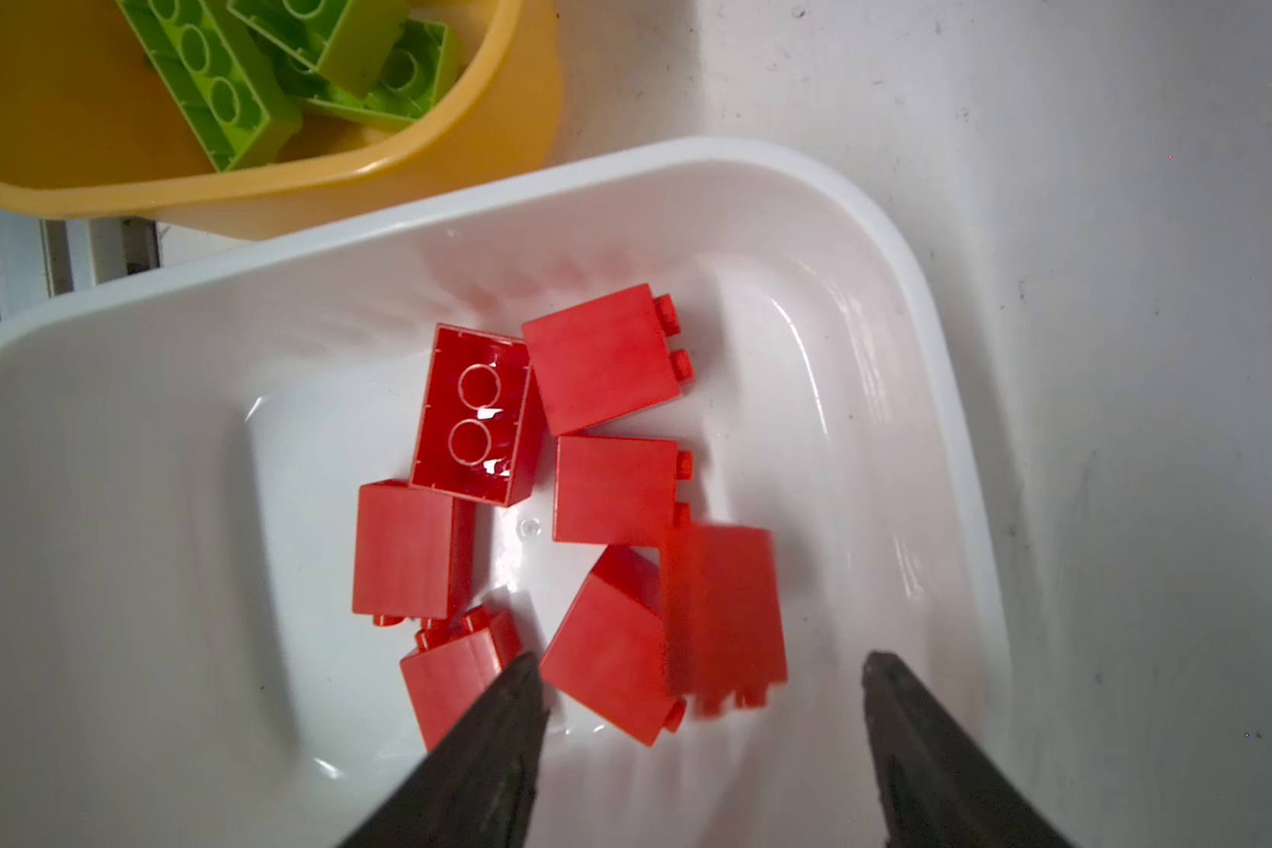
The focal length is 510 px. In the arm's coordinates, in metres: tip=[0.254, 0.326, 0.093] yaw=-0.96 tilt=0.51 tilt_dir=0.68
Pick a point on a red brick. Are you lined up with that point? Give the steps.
Red brick: pixel (722, 614)
Going straight down, the gripper lands at: (697, 586)
Offset right in the picture ≈ 0.007 m
Offset up in the picture ≈ -0.007 m
Picture right, in the arm's axes = (cos(yaw), sin(yaw)) = (cos(-0.96), sin(-0.96)) = (0.574, -0.819)
Picture up, in the arm's axes = (-sin(yaw), cos(yaw)) = (0.819, 0.574)
Move = offset right · picture right + offset up · picture up = 0.007 · (0.574, -0.819) + (-0.007) · (0.819, 0.574) = (-0.002, -0.010) m
Target = tip + move = (0.254, 0.326) + (-0.002, -0.010) = (0.252, 0.316) m
Distance to move = √((-0.002)² + (-0.010)²) = 0.010 m
Lined up (within 0.02 m)? 0.010 < 0.02, so yes
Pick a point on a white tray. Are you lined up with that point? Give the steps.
White tray: pixel (512, 203)
Going straight down, the gripper lands at: (697, 586)
Offset right in the picture ≈ -0.044 m
Offset up in the picture ≈ 0.093 m
Picture right, in the arm's axes = (cos(yaw), sin(yaw)) = (cos(-0.96), sin(-0.96)) = (0.574, -0.819)
Picture up, in the arm's axes = (-sin(yaw), cos(yaw)) = (0.819, 0.574)
Move = offset right · picture right + offset up · picture up = -0.044 · (0.574, -0.819) + 0.093 · (0.819, 0.574) = (0.051, 0.089) m
Target = tip + move = (0.254, 0.326) + (0.051, 0.089) = (0.305, 0.415) m
Distance to move = √(0.051² + 0.089²) = 0.103 m
Lined up (within 0.02 m)? 0.103 ≥ 0.02, so no
